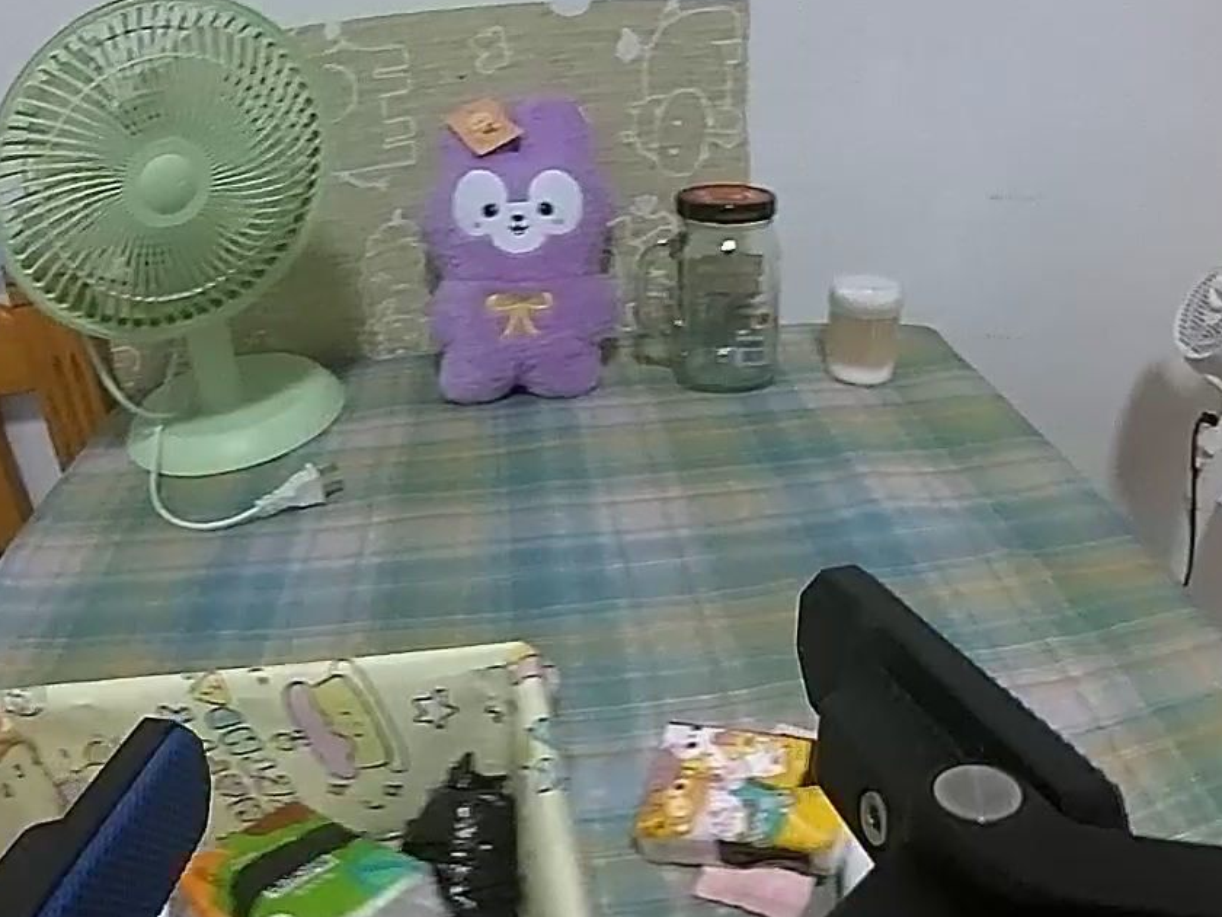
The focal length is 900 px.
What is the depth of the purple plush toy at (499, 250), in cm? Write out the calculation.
Actual size ≈ 12.7 cm
Edges: (430, 255), (604, 243)
Apparent size = sqrt((604 - 430)^2 + (255 - 243)^2) = 174 px
Depth = focal length * actual size / apparent size = 900 * 12.7 / 174 = 65.7 cm
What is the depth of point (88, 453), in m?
0.626
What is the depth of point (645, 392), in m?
0.655
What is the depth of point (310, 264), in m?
0.699
